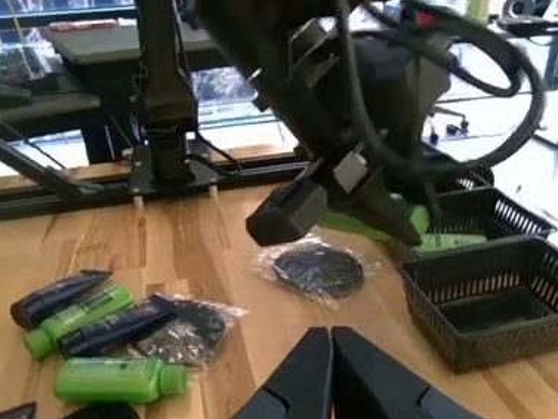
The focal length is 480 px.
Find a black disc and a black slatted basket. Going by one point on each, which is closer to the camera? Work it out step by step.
Black disc: at (316, 268), depth ≈ 52.4 cm
Black slatted basket: at (506, 299), depth ≈ 46.8 cm
Compare the depths: 46.8 < 52.4
Closer to the camera: black slatted basket
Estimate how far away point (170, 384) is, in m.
0.374
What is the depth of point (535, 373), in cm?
38.7
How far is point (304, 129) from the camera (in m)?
0.292
